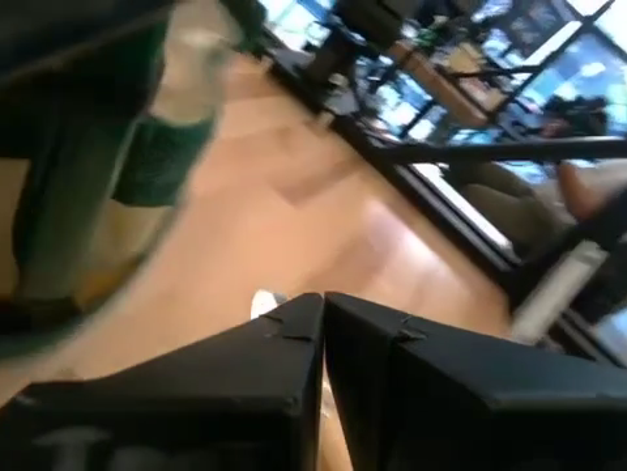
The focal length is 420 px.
Camera-to-spot at pixel 401,170 range?
Answer: About 54.3 cm.
Based on this photo, what's the distance between the spot at pixel 354,355 and the spot at pixel 346,177?
Answer: About 41.1 cm.
What's the spatial distance between the spot at pixel 21,374 and the spot at pixel 358,347?
Answer: About 14.8 cm.
